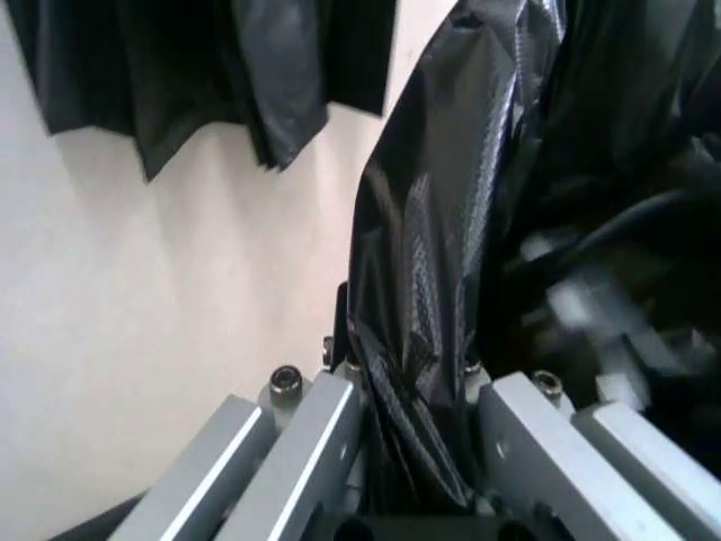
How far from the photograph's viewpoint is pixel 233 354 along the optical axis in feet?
1.463

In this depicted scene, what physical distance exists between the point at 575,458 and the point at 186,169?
0.352m

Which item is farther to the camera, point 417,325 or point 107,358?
point 107,358

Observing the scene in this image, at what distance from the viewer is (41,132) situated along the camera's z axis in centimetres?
27.4

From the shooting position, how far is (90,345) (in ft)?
1.157

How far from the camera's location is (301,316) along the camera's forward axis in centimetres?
48.0

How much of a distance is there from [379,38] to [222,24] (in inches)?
5.52

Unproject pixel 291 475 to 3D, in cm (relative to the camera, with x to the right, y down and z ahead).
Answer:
(-1.2, 2.7, 6.6)

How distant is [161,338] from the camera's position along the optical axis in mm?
389

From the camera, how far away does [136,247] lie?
341 millimetres

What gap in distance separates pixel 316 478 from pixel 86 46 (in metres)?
0.286

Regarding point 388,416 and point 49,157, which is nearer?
point 388,416

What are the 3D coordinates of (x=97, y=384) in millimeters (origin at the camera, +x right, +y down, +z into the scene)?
(-268, 87, 371)

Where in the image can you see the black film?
[423,337]

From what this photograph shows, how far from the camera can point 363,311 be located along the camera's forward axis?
10.2cm

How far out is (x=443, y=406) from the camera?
0.273 feet

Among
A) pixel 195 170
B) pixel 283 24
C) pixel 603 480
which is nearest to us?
pixel 603 480
